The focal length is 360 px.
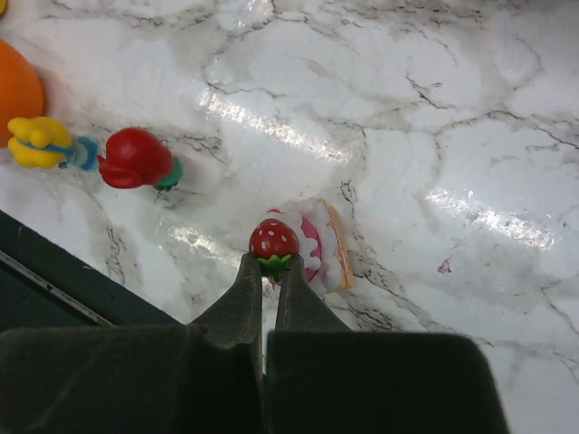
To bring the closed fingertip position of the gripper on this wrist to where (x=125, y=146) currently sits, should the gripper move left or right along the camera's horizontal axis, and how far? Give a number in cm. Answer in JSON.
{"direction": "left", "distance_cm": 8.2}

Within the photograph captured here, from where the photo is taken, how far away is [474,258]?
0.19m

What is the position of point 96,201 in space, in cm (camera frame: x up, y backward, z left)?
(1.2, -24.5, 13.6)

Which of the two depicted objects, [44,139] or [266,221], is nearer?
[266,221]

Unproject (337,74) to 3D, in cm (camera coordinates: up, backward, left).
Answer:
(8.6, -21.2, -2.7)

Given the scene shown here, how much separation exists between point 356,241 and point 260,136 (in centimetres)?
8.7

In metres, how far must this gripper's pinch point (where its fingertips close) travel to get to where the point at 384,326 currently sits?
0.09

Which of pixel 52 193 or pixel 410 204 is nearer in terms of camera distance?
pixel 410 204

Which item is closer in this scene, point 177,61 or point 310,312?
point 310,312

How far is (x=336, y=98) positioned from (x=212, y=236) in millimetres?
115

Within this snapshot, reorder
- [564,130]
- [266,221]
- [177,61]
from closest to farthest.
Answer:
[266,221]
[564,130]
[177,61]

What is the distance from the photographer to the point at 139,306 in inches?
9.38

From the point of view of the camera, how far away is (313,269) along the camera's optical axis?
6.45 inches

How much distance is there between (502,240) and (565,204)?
3.6 cm

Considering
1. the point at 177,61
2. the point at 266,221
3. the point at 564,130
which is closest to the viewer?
the point at 266,221

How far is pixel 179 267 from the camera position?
231 mm

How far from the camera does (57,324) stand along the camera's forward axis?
0.25 meters

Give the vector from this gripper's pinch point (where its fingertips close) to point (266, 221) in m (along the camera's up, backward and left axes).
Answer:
(0.018, -0.002, 0.005)

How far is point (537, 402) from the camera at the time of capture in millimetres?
186

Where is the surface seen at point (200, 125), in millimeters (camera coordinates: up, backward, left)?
(61, -230, 59)

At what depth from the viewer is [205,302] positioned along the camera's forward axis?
8.93 inches

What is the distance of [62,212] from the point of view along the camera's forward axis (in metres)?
0.25

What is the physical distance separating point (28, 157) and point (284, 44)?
6.51 inches

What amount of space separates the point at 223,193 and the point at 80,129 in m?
0.12

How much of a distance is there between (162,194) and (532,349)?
0.23 meters

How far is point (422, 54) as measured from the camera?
7.93 inches

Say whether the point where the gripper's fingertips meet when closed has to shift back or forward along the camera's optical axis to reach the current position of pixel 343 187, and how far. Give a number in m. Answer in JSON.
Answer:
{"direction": "forward", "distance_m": 0.061}
